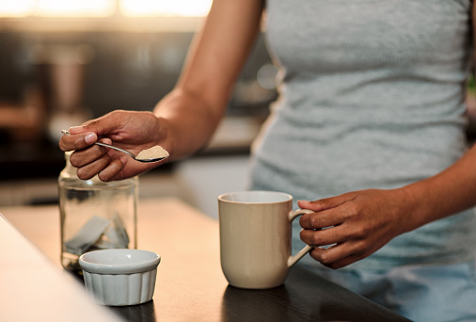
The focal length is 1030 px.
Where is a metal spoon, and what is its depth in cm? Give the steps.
Position in the image: (123, 151)
Edge pixels: (61, 132), (163, 159)
Apparent span = √((163 - 61)² + (159 - 132)²) = 106 px
Physical span ≈ 12.5 cm
Distance from the camera = focal length × physical span / apparent span = 1030 × 12.5 / 106 = 121.5 cm
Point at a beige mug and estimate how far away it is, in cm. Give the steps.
Position in the image: (257, 237)
Edge pixels: (257, 191), (258, 288)
Apparent span = √((258 - 257)² + (288 - 191)²) = 97 px
Physical span ≈ 10.9 cm
Distance from the camera = focal length × physical span / apparent span = 1030 × 10.9 / 97 = 115.7 cm
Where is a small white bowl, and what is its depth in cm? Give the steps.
Position in the image: (119, 275)
Edge pixels: (83, 273), (155, 278)
Apparent span = √((155 - 83)² + (278 - 273)²) = 72 px
Physical span ≈ 7.7 cm
Distance from the camera = focal length × physical span / apparent span = 1030 × 7.7 / 72 = 110.2 cm
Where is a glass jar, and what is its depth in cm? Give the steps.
Position in the image: (95, 215)
Edge pixels: (76, 273), (105, 183)
Apparent span = √((105 - 76)² + (273 - 183)²) = 95 px
Physical span ≈ 11.7 cm
Distance from the camera = focal length × physical span / apparent span = 1030 × 11.7 / 95 = 126.9 cm
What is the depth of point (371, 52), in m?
1.420
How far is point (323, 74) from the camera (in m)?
1.482
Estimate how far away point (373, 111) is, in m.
1.437
